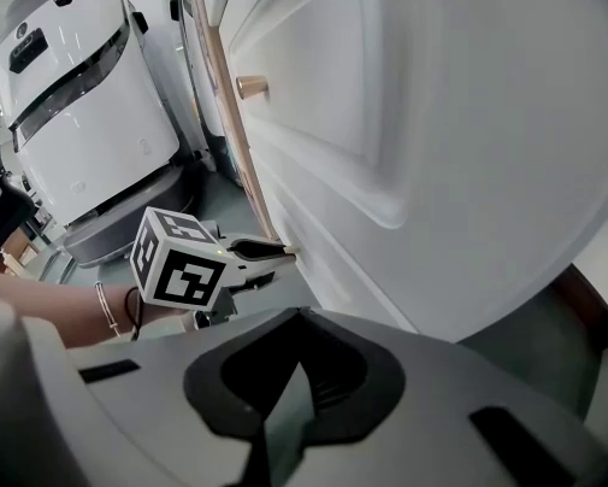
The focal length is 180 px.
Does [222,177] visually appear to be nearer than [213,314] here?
No

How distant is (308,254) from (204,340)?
17.5 cm

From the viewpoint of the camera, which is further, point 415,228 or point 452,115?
point 415,228

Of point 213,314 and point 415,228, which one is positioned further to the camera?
point 213,314

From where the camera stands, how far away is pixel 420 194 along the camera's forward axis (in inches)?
2.21

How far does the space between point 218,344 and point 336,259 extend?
111 mm

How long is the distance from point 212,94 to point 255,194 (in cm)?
42.7

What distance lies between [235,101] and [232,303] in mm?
330

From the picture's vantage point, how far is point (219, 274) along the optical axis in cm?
15.8

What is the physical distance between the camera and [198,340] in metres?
0.071

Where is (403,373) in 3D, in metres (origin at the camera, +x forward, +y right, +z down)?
(0.051, 0.033, 0.044)

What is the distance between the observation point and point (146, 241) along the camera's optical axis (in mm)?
131

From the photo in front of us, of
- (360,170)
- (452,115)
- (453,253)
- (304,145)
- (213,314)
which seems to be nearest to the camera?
(452,115)

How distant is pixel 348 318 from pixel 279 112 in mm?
159

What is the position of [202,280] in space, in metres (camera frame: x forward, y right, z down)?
(0.151, -0.090, 0.034)

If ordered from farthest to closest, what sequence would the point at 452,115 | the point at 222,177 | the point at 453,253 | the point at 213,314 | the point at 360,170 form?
1. the point at 222,177
2. the point at 213,314
3. the point at 360,170
4. the point at 453,253
5. the point at 452,115

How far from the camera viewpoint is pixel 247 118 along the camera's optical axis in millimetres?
235

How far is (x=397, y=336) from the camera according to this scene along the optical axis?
7.3 centimetres

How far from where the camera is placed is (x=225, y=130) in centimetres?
40.3

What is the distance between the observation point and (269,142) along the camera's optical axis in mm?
190

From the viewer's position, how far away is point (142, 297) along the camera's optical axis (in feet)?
0.410

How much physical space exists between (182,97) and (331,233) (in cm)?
132.3

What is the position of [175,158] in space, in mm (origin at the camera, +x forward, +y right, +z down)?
(588, -520, -329)
